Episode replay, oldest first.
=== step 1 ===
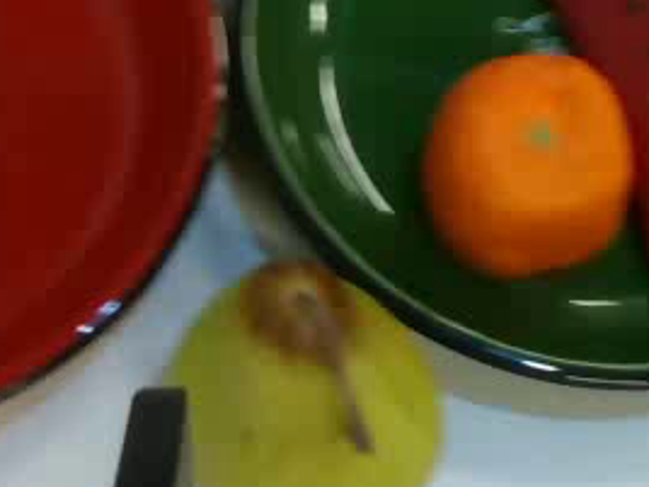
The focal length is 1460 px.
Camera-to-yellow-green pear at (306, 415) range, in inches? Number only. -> 14.6
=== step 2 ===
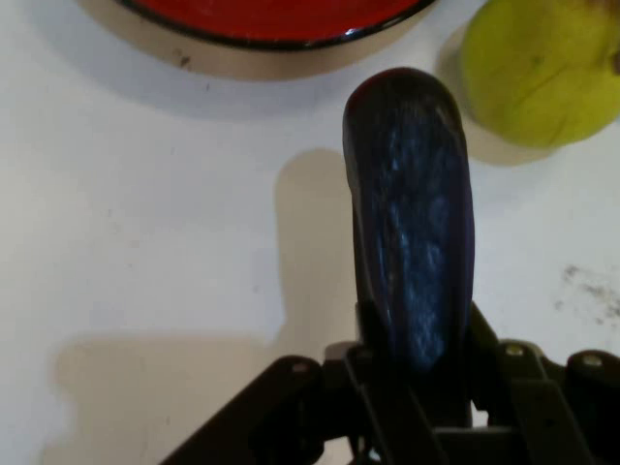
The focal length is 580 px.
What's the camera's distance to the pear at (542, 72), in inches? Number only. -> 9.7
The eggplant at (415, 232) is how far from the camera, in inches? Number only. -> 6.1
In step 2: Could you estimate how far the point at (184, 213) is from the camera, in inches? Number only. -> 11.4
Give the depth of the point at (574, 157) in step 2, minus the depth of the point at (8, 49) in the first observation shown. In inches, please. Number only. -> -6.9
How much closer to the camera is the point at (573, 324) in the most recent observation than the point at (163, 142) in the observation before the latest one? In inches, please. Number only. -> 6.5
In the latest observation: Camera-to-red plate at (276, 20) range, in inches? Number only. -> 11.6
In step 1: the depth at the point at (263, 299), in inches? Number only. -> 14.5
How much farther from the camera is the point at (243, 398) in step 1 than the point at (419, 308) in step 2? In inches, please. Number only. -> 8.7
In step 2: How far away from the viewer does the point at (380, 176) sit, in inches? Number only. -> 6.2
